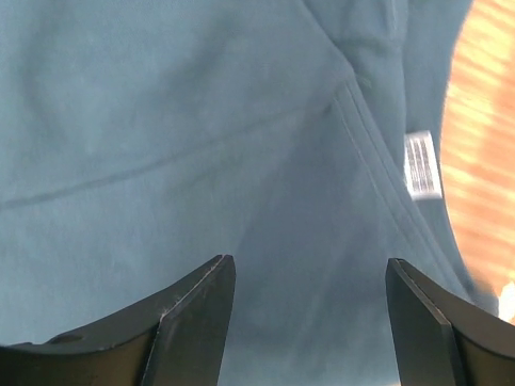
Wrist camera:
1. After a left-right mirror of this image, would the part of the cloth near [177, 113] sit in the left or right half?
right
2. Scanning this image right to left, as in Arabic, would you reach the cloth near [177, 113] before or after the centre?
after
